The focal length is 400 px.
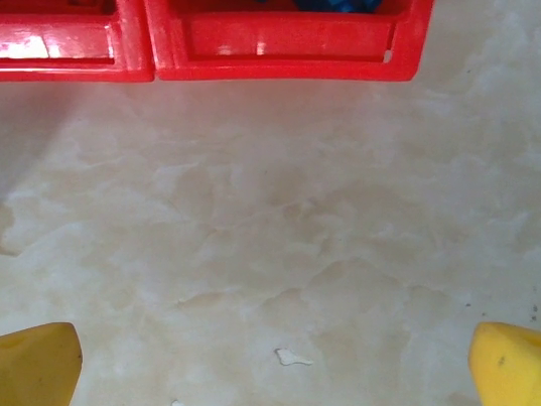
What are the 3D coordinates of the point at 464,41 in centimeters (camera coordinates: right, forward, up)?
(10.9, 21.8, 9.1)

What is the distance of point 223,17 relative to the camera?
16.6 centimetres

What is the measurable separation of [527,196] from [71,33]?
0.230m

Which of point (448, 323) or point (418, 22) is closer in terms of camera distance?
point (418, 22)

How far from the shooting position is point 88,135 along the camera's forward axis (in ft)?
0.663

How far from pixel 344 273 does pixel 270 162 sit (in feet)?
0.214

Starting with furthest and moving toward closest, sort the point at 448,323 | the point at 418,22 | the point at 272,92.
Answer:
the point at 272,92 > the point at 448,323 > the point at 418,22

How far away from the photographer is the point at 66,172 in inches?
7.78

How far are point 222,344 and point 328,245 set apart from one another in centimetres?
6.7

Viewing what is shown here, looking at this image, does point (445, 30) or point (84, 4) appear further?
point (445, 30)

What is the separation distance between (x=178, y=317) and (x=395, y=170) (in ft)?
0.419

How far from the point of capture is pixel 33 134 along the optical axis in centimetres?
20.2

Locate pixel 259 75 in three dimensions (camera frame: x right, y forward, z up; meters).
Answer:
(-0.005, 0.179, 0.058)

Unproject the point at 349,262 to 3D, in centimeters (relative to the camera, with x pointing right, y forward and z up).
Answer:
(3.8, 19.1, -2.8)

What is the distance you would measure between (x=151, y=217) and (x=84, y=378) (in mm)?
77

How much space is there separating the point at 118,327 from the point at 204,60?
127 millimetres

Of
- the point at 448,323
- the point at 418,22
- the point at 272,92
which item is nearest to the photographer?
the point at 418,22

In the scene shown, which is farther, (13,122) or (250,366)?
(13,122)

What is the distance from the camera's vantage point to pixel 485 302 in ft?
0.615

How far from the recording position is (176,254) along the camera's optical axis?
19.0cm

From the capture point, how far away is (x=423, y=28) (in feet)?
0.547

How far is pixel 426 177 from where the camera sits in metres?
0.201

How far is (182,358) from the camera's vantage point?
0.590 ft
